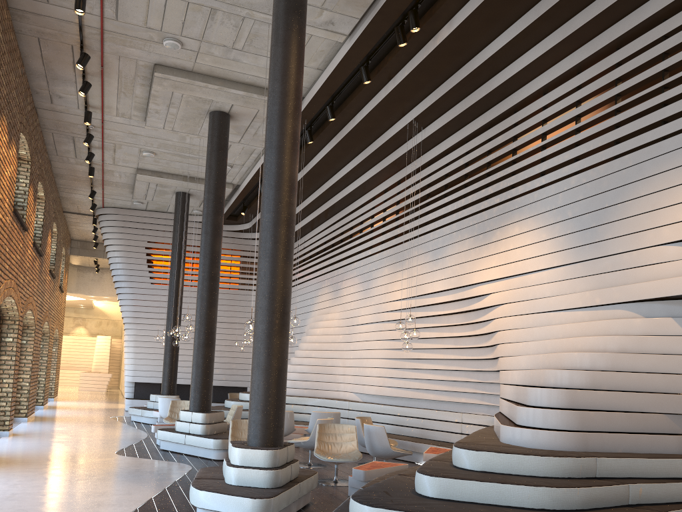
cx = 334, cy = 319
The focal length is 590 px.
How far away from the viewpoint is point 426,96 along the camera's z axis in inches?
355

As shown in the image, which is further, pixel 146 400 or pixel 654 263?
pixel 146 400

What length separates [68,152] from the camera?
1326cm

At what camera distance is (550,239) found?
23.6 ft

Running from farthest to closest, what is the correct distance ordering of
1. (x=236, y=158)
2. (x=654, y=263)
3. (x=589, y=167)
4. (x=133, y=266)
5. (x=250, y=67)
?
(x=133, y=266)
(x=236, y=158)
(x=250, y=67)
(x=589, y=167)
(x=654, y=263)

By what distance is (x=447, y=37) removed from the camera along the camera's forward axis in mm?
7421

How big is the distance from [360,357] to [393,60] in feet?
19.5

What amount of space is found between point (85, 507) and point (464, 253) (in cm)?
614

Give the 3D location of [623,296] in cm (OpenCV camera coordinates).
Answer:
(296, -24, 603)

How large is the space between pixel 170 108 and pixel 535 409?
8343 mm

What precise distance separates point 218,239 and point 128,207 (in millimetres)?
8780

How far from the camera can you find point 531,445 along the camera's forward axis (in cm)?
513

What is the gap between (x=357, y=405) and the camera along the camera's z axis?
39.0ft

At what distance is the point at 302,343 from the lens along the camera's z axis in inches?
561

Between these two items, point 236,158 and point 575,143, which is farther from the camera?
point 236,158

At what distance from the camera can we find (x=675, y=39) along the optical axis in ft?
19.1

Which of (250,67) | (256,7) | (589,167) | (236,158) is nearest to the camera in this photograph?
(589,167)

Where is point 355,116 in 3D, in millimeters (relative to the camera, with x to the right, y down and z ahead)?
(368, -3532, 10212)

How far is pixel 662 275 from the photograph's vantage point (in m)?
5.71

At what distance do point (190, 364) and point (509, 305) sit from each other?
12.5 m

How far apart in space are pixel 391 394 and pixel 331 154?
4.84 metres

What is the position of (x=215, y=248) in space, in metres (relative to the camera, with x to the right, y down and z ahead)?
(-2.07, -1.24, 10.24)

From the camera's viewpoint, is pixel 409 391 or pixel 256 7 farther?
pixel 409 391
